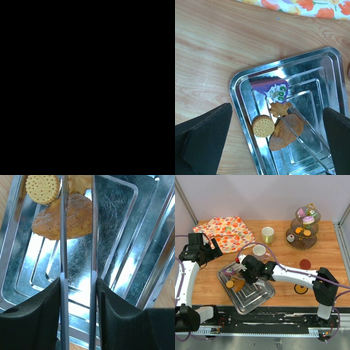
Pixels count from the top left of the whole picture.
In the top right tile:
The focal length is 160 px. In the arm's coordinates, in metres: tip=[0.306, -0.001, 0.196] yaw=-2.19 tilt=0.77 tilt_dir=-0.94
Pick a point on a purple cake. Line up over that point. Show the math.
Purple cake: at (271, 88)
Going straight down, the gripper lands at: (253, 86)
Error right in the image ≈ 0.034 m
Error up in the image ≈ -0.004 m
Image right, in the arm's axes = (cos(yaw), sin(yaw)) = (cos(-2.19), sin(-2.19)) = (-0.580, -0.814)
Image up, in the arm's axes = (-sin(yaw), cos(yaw)) = (0.814, -0.580)
Move = error right × image right + error up × image up = 0.034 × (-0.580, -0.814) + (-0.004) × (0.814, -0.580) = (-0.023, -0.025) m
Goal = tip + move = (0.306, -0.001) + (-0.023, -0.025) = (0.283, -0.026) m
Distance to move = √((-0.023)² + (-0.025)²) = 0.034 m
Already lined up (within 0.02 m)? 0.034 ≥ 0.02, so no
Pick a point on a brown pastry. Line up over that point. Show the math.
Brown pastry: at (287, 133)
Going straight down, the gripper lands at: (253, 86)
Error right in the image ≈ 0.075 m
Error up in the image ≈ -0.106 m
Image right, in the arm's axes = (cos(yaw), sin(yaw)) = (cos(-2.19), sin(-2.19)) = (-0.580, -0.814)
Image up, in the arm's axes = (-sin(yaw), cos(yaw)) = (0.814, -0.580)
Move = error right × image right + error up × image up = 0.075 × (-0.580, -0.814) + (-0.106) × (0.814, -0.580) = (-0.130, 0.000) m
Goal = tip + move = (0.306, -0.001) + (-0.130, 0.000) = (0.176, -0.001) m
Distance to move = √((-0.130)² + 0.000²) = 0.130 m
Already lined up (within 0.02 m)? 0.130 ≥ 0.02, so no
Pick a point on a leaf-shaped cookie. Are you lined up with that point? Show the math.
Leaf-shaped cookie: at (279, 108)
Going straight down, the gripper lands at: (253, 86)
Error right in the image ≈ 0.060 m
Error up in the image ≈ -0.053 m
Image right, in the arm's axes = (cos(yaw), sin(yaw)) = (cos(-2.19), sin(-2.19)) = (-0.580, -0.814)
Image up, in the arm's axes = (-sin(yaw), cos(yaw)) = (0.814, -0.580)
Move = error right × image right + error up × image up = 0.060 × (-0.580, -0.814) + (-0.053) × (0.814, -0.580) = (-0.078, -0.018) m
Goal = tip + move = (0.306, -0.001) + (-0.078, -0.018) = (0.228, -0.019) m
Distance to move = √((-0.078)² + (-0.018)²) = 0.080 m
Lined up (within 0.02 m)? 0.080 ≥ 0.02, so no
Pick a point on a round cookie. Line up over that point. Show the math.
Round cookie: at (262, 126)
Going straight down, the gripper lands at: (253, 86)
Error right in the image ≈ 0.022 m
Error up in the image ≈ -0.088 m
Image right, in the arm's axes = (cos(yaw), sin(yaw)) = (cos(-2.19), sin(-2.19)) = (-0.580, -0.814)
Image up, in the arm's axes = (-sin(yaw), cos(yaw)) = (0.814, -0.580)
Move = error right × image right + error up × image up = 0.022 × (-0.580, -0.814) + (-0.088) × (0.814, -0.580) = (-0.084, 0.033) m
Goal = tip + move = (0.306, -0.001) + (-0.084, 0.033) = (0.222, 0.032) m
Distance to move = √((-0.084)² + 0.033²) = 0.090 m
Already lined up (within 0.02 m)? 0.090 ≥ 0.02, so no
